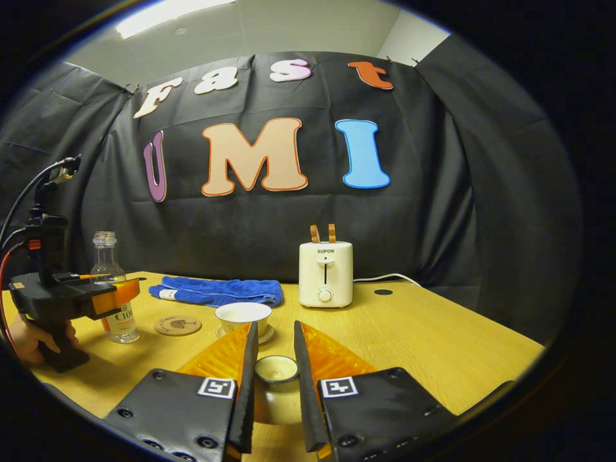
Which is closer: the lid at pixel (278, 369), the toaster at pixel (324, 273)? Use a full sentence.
Between the toaster at pixel (324, 273) and the lid at pixel (278, 369), the nearer to the camera turns out to be the lid.
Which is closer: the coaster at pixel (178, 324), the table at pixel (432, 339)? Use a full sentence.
Between the table at pixel (432, 339) and the coaster at pixel (178, 324), the nearer to the camera turns out to be the table.
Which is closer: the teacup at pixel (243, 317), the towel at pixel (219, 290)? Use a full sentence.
Between the towel at pixel (219, 290) and the teacup at pixel (243, 317), the nearer to the camera turns out to be the teacup.
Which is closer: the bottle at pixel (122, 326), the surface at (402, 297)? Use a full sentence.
Between the surface at (402, 297) and the bottle at pixel (122, 326), the nearer to the camera turns out to be the bottle at pixel (122, 326).
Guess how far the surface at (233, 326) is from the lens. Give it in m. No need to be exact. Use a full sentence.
The distance between the lens and the surface at (233, 326) is 0.25 metres.
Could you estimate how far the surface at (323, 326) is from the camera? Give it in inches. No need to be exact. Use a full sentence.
The range from the camera to the surface at (323, 326) is 14 inches.
